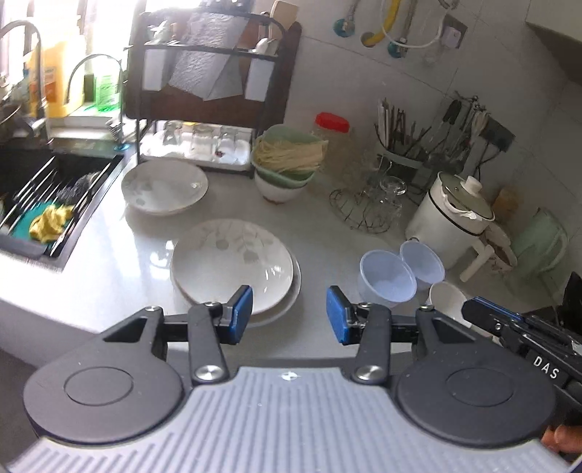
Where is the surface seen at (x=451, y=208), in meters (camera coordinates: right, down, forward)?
(0.340, -0.042, 0.507)

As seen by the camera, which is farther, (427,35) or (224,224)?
(427,35)

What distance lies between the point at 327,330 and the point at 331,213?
1.017 feet

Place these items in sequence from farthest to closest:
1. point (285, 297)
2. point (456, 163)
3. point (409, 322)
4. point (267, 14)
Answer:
point (456, 163) > point (267, 14) > point (285, 297) > point (409, 322)

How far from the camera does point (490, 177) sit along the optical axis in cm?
90.4

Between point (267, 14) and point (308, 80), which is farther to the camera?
point (308, 80)

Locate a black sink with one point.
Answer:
(46, 189)

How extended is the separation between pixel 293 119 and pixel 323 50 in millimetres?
213

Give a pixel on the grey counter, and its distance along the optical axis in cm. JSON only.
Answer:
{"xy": [120, 254], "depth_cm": 39.4}

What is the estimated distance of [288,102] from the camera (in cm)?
67.8

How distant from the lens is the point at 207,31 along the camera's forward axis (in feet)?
1.34

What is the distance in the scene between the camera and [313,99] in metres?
0.68

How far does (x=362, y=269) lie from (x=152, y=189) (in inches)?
17.75

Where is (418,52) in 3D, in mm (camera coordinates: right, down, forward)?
(358, -493, 592)

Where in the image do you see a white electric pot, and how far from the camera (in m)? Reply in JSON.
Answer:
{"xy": [455, 214], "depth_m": 0.506}

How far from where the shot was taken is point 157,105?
530 mm

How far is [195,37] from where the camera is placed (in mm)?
416

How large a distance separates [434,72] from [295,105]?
435 millimetres

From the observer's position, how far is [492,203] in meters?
1.00

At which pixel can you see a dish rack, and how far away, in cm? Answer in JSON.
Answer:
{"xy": [204, 109], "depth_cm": 55.2}

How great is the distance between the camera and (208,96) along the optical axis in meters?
0.52
